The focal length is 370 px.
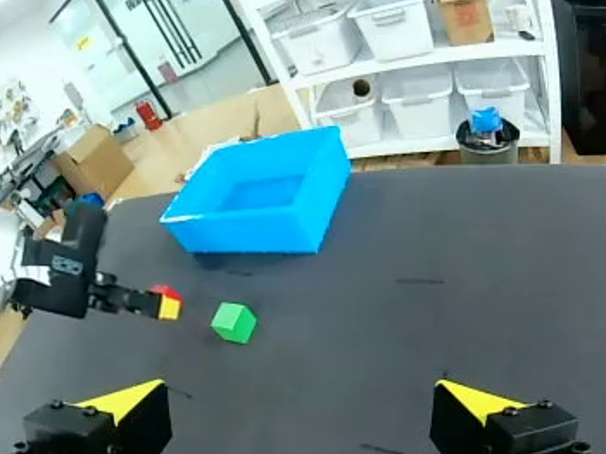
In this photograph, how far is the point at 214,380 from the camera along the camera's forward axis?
13.31 inches

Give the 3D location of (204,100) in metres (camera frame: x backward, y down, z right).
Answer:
(-4.036, -1.501, -1.158)

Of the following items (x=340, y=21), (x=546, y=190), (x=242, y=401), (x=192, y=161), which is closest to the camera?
(x=242, y=401)

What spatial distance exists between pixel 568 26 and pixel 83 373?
181.0cm

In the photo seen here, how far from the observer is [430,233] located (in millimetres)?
367

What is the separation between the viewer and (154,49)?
3679 mm

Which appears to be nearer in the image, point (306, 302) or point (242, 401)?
point (242, 401)

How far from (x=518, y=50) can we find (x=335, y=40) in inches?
27.65

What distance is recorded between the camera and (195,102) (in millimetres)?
4077

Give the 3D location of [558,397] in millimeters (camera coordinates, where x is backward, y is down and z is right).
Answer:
(-195, 120, 185)

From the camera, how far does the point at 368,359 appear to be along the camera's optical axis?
29.2cm

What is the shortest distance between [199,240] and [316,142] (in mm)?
208

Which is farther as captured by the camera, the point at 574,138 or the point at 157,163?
the point at 157,163

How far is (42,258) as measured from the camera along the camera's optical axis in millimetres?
255

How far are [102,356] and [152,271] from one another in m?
0.15

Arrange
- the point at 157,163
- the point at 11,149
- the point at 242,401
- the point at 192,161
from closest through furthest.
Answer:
the point at 242,401, the point at 192,161, the point at 157,163, the point at 11,149

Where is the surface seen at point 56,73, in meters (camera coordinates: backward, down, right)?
(-3.887, -2.210, -3.407)

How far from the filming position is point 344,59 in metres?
1.37

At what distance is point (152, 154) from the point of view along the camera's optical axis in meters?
3.46

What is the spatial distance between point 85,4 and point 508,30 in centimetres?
459.2

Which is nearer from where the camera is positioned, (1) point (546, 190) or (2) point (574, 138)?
(1) point (546, 190)

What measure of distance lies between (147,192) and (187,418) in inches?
107.90

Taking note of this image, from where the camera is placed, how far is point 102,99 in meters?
4.40
